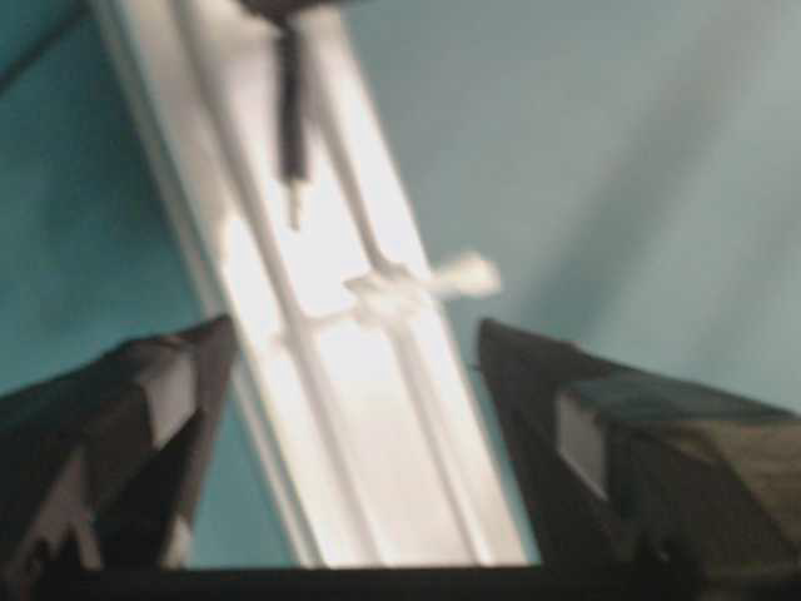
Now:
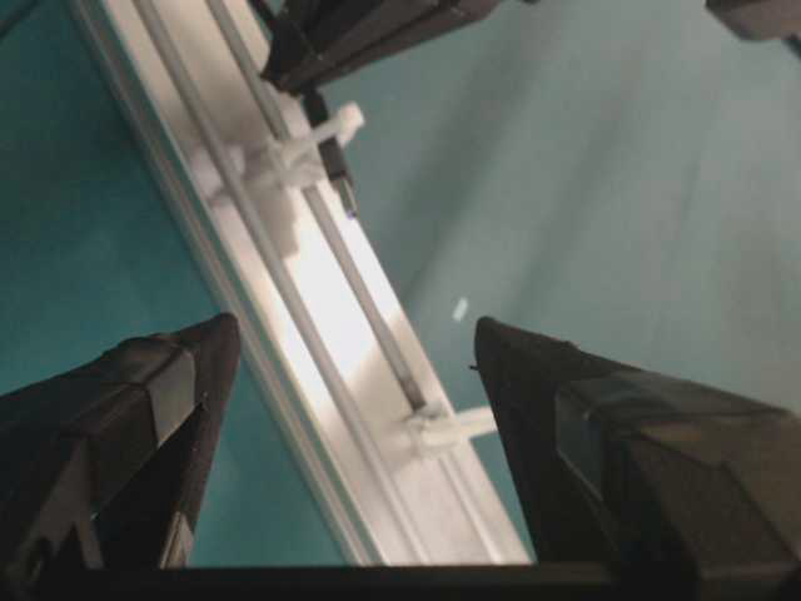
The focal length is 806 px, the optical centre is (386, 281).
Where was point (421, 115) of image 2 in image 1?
[564, 194]
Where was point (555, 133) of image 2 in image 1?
[733, 213]
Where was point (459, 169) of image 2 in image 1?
[605, 269]
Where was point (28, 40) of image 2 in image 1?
[41, 97]
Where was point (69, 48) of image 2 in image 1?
[97, 107]
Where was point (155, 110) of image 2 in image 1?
[200, 230]
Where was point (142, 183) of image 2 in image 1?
[179, 307]
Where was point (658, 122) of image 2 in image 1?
out of view
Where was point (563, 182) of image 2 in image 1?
[736, 281]
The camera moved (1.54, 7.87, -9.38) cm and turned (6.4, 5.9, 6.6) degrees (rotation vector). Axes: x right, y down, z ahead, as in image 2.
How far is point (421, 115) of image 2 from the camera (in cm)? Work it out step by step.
Match in image 1: (564, 194)
Lens distortion: small
With the camera's turn undone = (564, 194) rotated by (-6.4, -5.9, -6.6) degrees = (472, 270)
Shift in y = 270 − 115 = 155 px
Pixels from centre = 270 − 281 = -11 px
Depth = (focal length × move down − pixels from centre × move ahead) ÷ shift = (806 × 7.87 − (-11) × (-9.38)) ÷ 155 = (6343.22 − 103.18) ÷ 155 = 6240.04 ÷ 155 = 40.3 cm
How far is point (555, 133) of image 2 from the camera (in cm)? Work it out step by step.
Match in image 1: (733, 213)
Lens distortion: small
With the camera's turn undone = (733, 213) rotated by (-6.4, -5.9, -6.6) degrees = (632, 271)
Shift in y = 271 − 133 = 138 px
Pixels from centre = 271 − 281 = -10 px
Depth = (focal length × move down − pixels from centre × move ahead) ÷ shift = (806 × 7.87 − (-10) × (-9.38)) ÷ 138 = (6343.22 − 93.8) ÷ 138 = 6249.42 ÷ 138 = 45.3 cm
